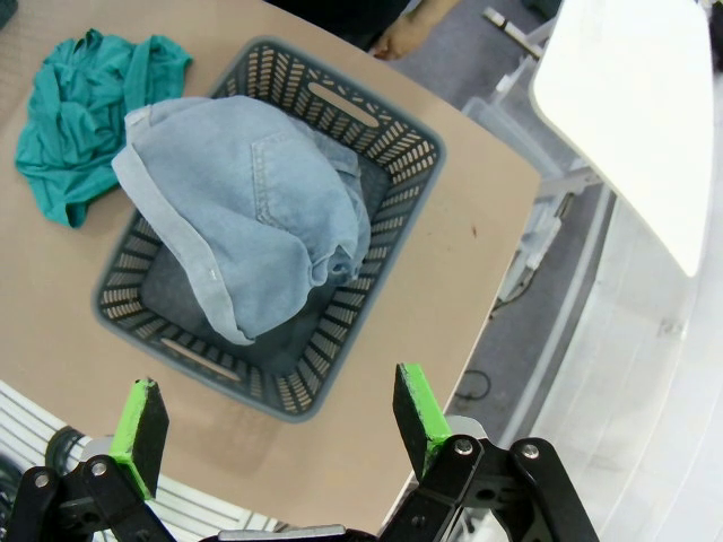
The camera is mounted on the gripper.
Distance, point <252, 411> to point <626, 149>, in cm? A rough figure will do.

77cm

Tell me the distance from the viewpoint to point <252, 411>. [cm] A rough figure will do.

45cm

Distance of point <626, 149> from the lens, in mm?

634mm

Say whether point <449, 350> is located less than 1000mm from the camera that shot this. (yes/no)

Yes

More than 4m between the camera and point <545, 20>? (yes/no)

No

